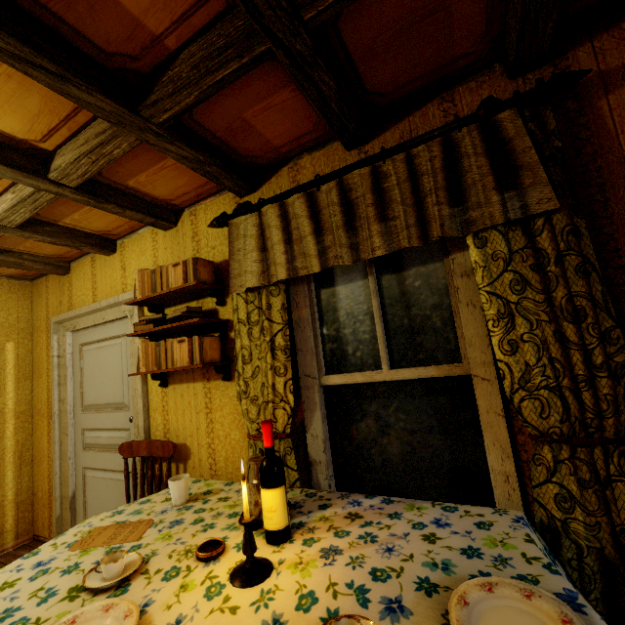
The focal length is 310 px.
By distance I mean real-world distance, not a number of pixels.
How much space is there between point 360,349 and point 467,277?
0.69 metres

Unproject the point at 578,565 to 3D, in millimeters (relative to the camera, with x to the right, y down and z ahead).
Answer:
(992, 945, 1165)

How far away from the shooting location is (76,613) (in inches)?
38.1

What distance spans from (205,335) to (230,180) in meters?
1.05

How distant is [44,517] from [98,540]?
9.35ft

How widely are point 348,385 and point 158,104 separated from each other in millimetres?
1722

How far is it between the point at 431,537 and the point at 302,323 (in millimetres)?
1222

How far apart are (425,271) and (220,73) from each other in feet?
4.38

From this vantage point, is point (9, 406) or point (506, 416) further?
point (9, 406)

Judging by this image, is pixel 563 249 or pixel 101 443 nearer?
pixel 563 249

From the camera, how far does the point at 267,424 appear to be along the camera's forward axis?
4.39 feet

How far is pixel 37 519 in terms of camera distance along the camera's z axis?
11.1 ft

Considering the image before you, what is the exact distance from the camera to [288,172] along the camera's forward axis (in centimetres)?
211

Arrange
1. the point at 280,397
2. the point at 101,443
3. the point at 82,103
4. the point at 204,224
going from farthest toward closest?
1. the point at 101,443
2. the point at 204,224
3. the point at 280,397
4. the point at 82,103

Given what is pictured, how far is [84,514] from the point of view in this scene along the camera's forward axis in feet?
10.1

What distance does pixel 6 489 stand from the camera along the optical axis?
3.29 m

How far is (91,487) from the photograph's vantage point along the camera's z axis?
3.04 metres

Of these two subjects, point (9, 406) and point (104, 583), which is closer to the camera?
point (104, 583)

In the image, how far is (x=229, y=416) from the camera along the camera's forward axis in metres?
2.22

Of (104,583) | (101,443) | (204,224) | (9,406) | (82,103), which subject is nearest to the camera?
(104,583)

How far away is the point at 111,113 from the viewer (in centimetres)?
143

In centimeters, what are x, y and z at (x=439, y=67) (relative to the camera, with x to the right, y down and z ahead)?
(63, -121, 155)

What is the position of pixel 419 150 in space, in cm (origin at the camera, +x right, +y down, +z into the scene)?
(51, -78, 150)
